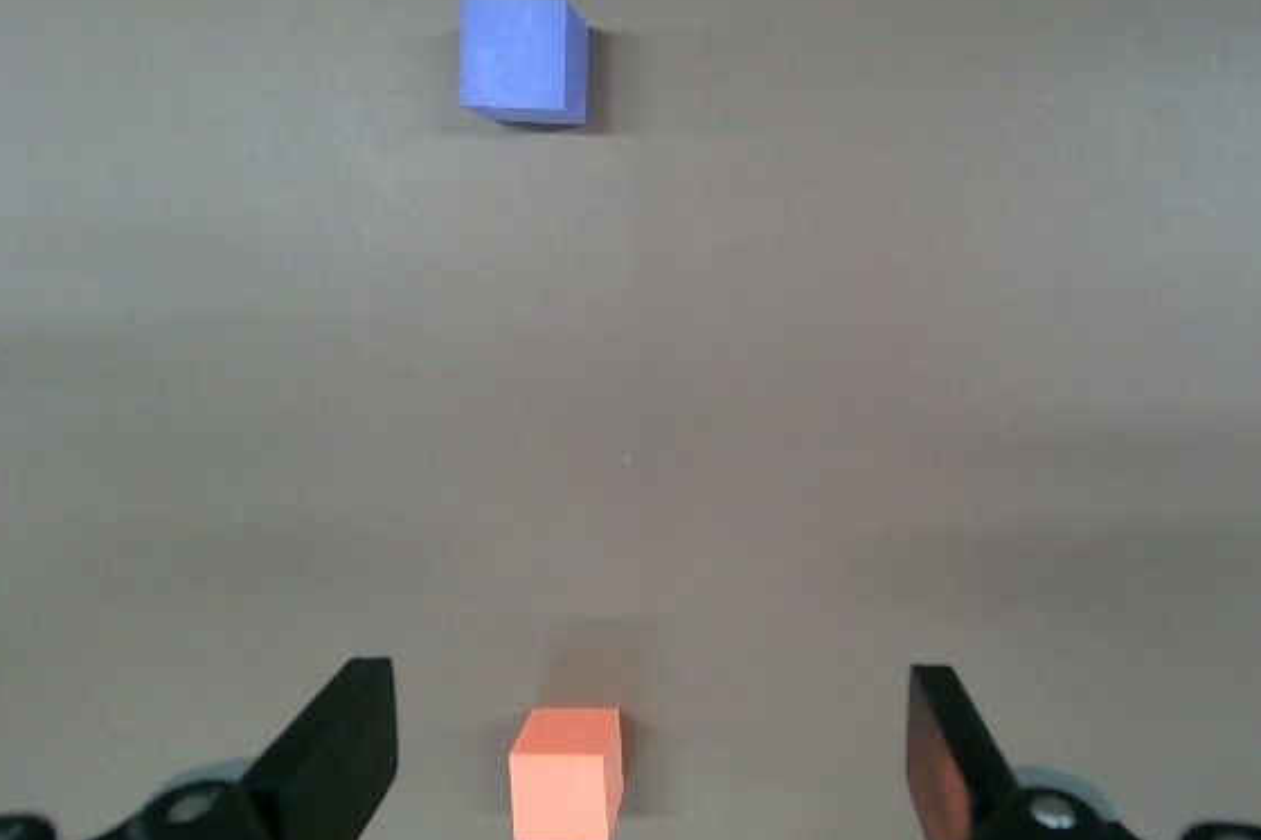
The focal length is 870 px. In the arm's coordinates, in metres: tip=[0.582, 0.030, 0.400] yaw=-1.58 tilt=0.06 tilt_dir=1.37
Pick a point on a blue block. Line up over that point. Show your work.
Blue block: at (523, 43)
Spot straight below the gripper: (730, 390)
Error right in the image ~ -0.111 m
Error up in the image ~ 0.205 m
Image right, in the arm's axes = (cos(yaw), sin(yaw)) = (cos(-1.58), sin(-1.58)) = (-0.009, -1.000)
Image up, in the arm's axes = (-sin(yaw), cos(yaw)) = (1.000, -0.009)
Move = error right * image right + error up * image up = -0.111 * (-0.009, -1.000) + 0.205 * (1.000, -0.009) = (0.206, 0.109) m
Target = tip + move = (0.582, 0.030) + (0.206, 0.109) = (0.788, 0.139) m
Distance to move = sqrt(0.206**2 + 0.109**2) = 0.233 m
Lined up before the move (within 0.02 m)? 0.233 >= 0.02, so no
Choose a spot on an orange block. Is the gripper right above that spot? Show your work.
Orange block: at (564, 760)
Spot straight below the gripper: (730, 390)
Error right in the image ~ -0.105 m
Error up in the image ~ -0.225 m
Image right, in the arm's axes = (cos(yaw), sin(yaw)) = (cos(-1.58), sin(-1.58)) = (-0.009, -1.000)
Image up, in the arm's axes = (-sin(yaw), cos(yaw)) = (1.000, -0.009)
Move = error right * image right + error up * image up = -0.105 * (-0.009, -1.000) + (-0.225) * (1.000, -0.009) = (-0.224, 0.107) m
Target = tip + move = (0.582, 0.030) + (-0.224, 0.107) = (0.358, 0.137) m
Distance to move = sqrt((-0.224)**2 + 0.107**2) = 0.248 m
Lined up (within 0.02 m)? 0.248 >= 0.02, so no
